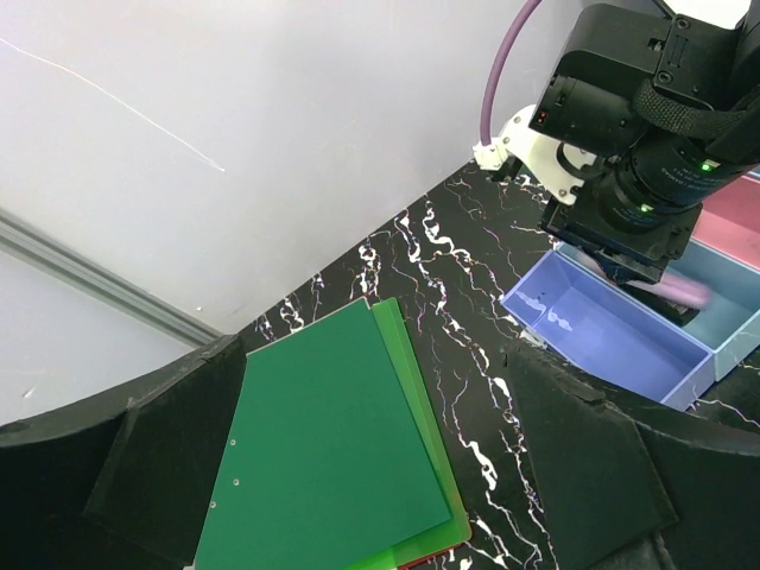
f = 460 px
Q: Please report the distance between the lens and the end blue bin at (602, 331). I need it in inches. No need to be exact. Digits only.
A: 18
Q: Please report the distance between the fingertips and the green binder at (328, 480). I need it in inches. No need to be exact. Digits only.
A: 16
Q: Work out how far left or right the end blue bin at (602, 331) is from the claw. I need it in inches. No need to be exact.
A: right 9
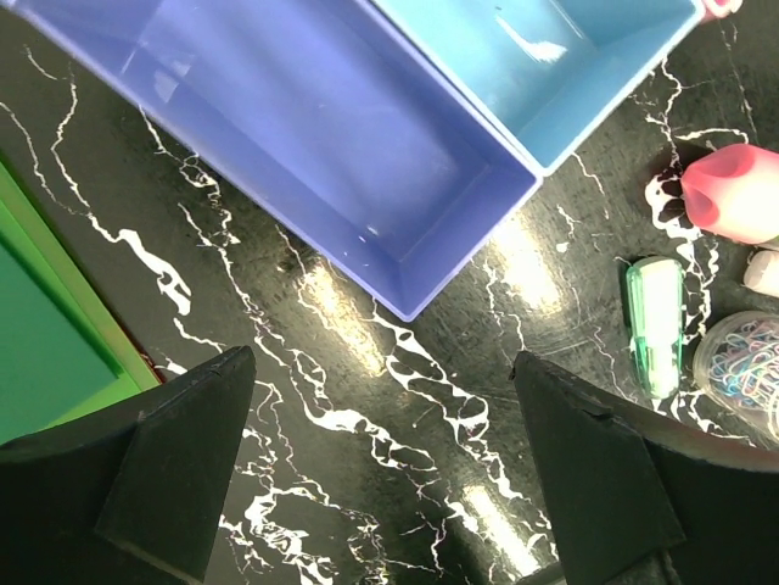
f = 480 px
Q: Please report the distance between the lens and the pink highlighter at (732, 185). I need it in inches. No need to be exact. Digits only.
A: 8
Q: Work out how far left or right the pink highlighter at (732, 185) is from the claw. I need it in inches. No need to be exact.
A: right 6
